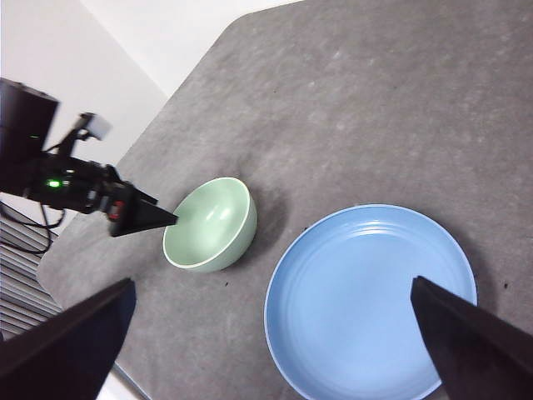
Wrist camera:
From the end effector fingertips to the green bowl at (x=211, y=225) it is 16.9 inches.
Going by the hand-eye camera, the hand must shift toward the blue plate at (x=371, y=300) down.
The remaining forward travel before the fingers are even with the blue plate is 7.8 inches.
The lateral correction needed for the blue plate is to the right.
